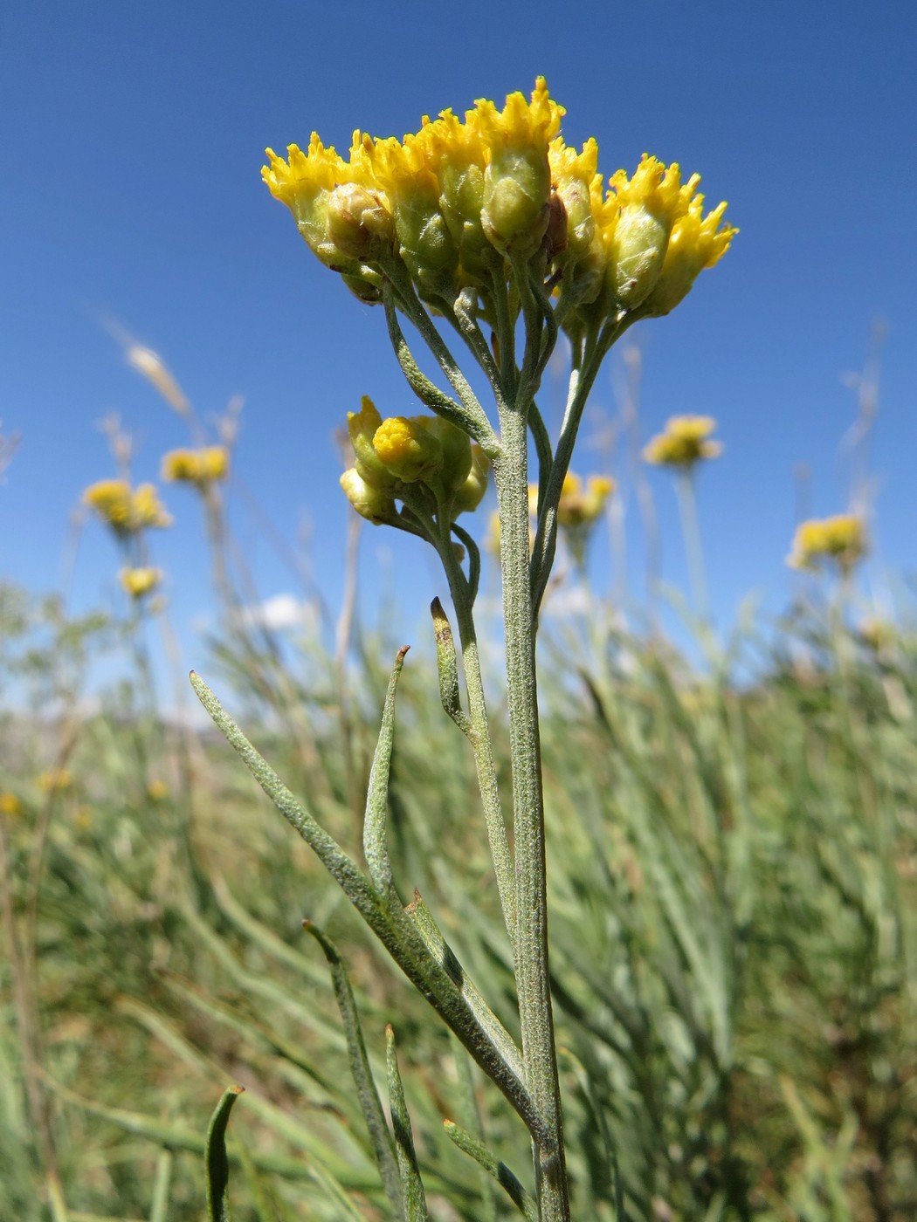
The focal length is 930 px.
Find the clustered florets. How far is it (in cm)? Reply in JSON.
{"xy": [411, 468], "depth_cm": 8.1}
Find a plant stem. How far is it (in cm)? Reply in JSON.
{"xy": [480, 741], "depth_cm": 7.1}
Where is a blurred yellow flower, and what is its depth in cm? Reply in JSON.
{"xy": [126, 504], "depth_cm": 31.4}
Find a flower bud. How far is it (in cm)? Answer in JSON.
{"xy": [517, 168], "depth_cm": 7.4}
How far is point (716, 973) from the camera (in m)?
0.147
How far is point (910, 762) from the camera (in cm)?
25.7
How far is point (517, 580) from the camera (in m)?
0.070
